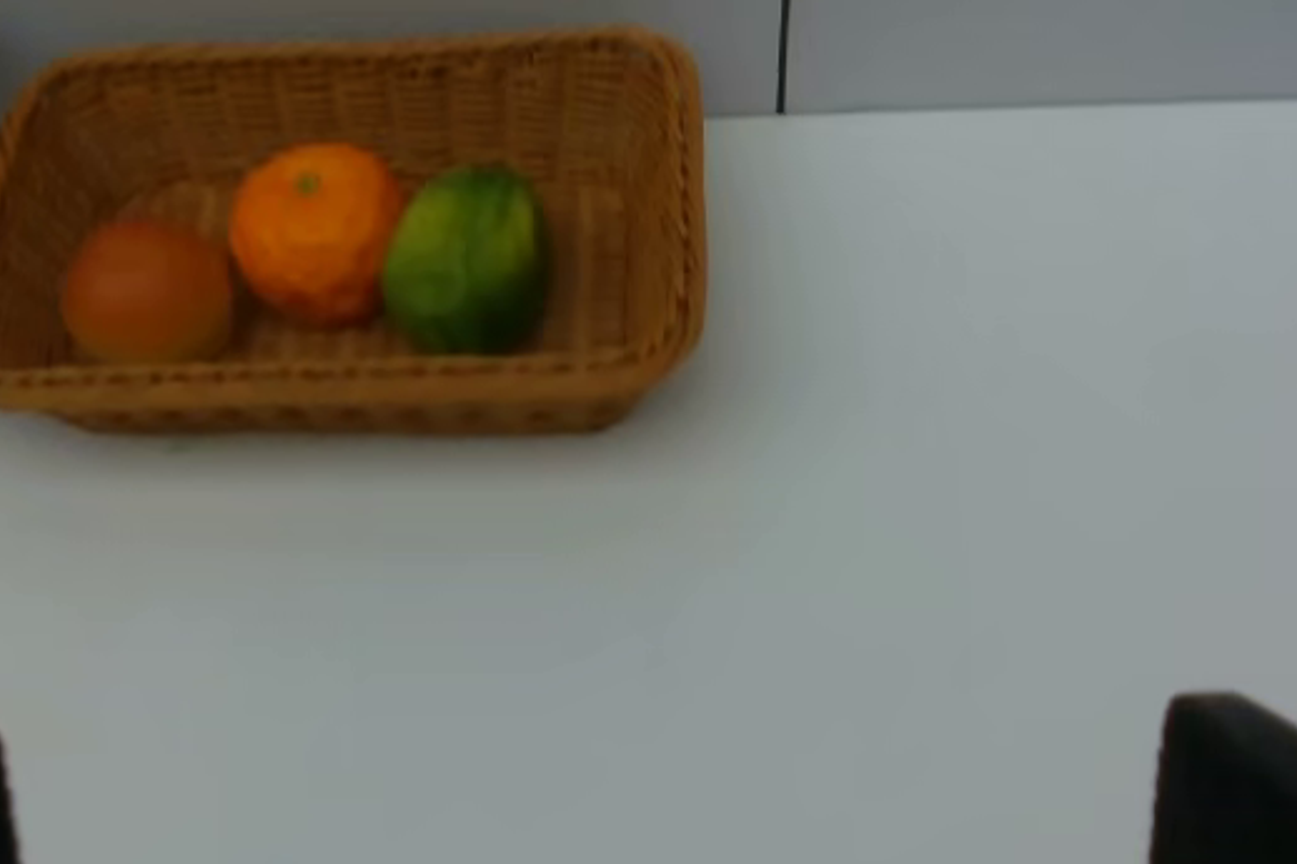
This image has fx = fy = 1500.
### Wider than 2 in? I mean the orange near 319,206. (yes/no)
yes

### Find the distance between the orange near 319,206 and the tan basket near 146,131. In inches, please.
5.1 in

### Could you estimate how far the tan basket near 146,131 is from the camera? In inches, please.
26.6 in

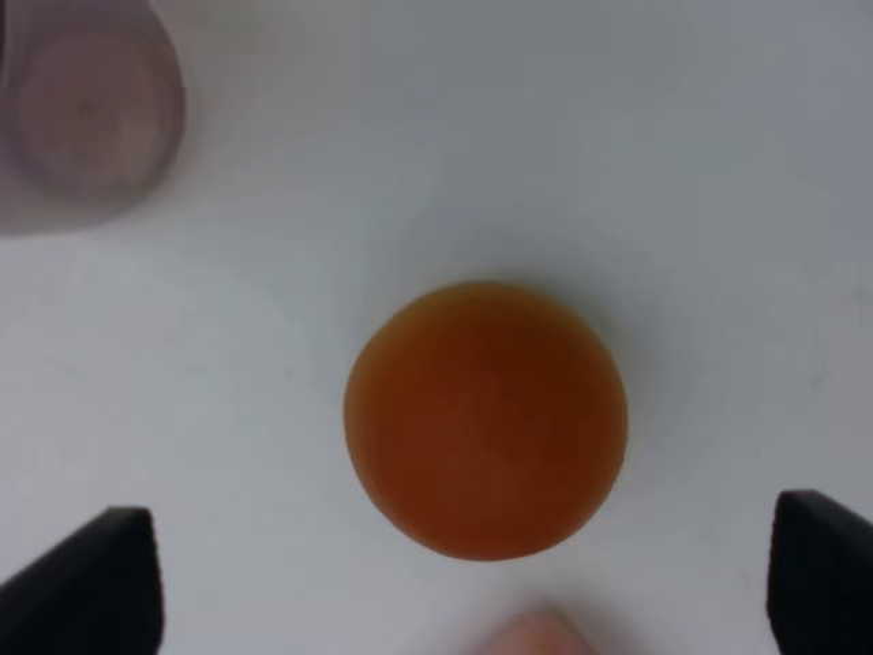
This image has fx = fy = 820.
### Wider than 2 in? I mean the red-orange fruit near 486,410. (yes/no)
yes

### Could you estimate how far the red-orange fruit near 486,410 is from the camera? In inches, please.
7.4 in

